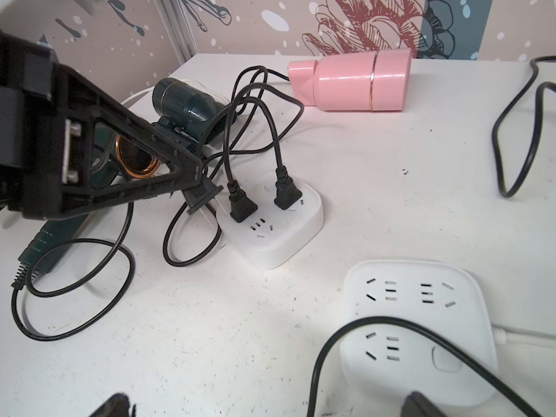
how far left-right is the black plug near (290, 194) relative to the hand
The side offset from the fingertips to the black plug near (290, 194) works out to 2.1 cm to the right.
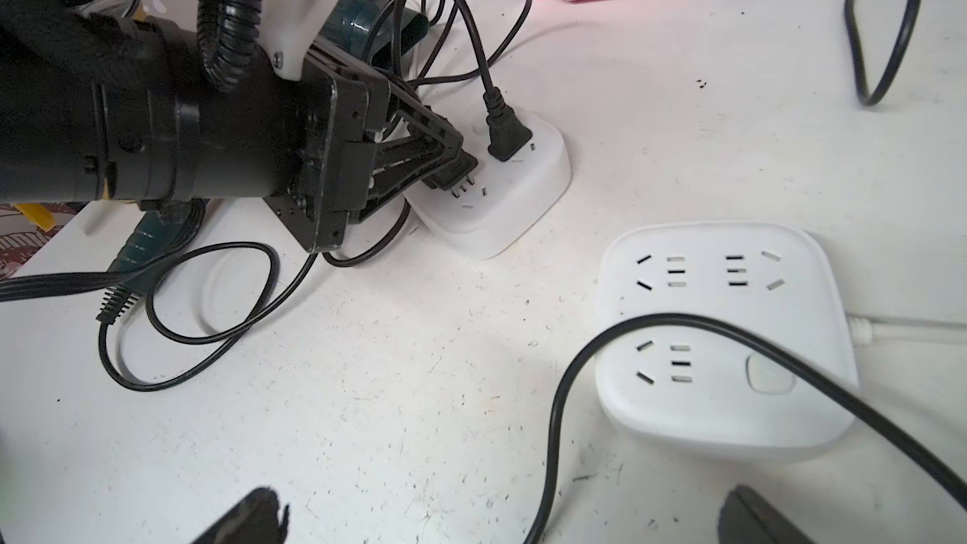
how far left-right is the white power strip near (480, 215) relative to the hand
The side offset from the fingertips to the white power strip near (480, 215) works out to 1.4 cm to the left.
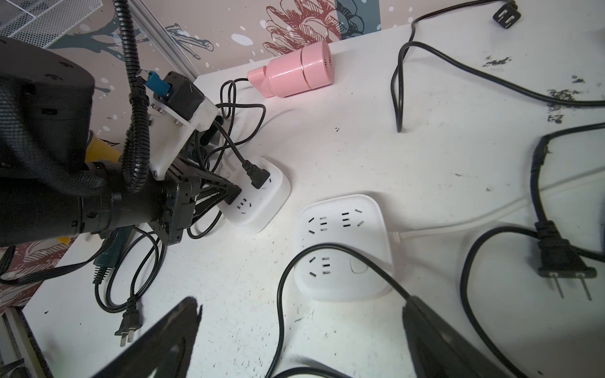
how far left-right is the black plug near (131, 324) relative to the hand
The side offset from the fingertips to the black plug near (131, 324) works out to 24.0 cm to the left.
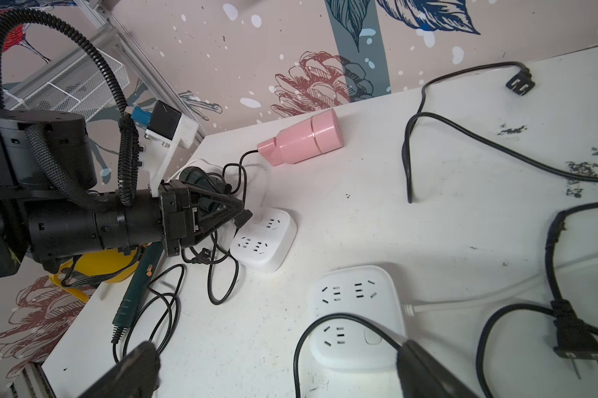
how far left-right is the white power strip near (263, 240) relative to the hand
The side offset from the fingertips to the white power strip near (263, 240) works out to 2.4 cm to the left.
